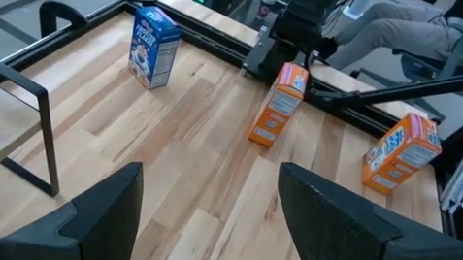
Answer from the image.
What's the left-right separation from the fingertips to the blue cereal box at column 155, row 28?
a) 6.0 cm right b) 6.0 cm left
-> b)
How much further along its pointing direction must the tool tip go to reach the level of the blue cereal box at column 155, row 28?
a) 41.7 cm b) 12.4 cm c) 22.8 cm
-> a)
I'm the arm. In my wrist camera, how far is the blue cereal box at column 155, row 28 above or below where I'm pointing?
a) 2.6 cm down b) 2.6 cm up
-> b)
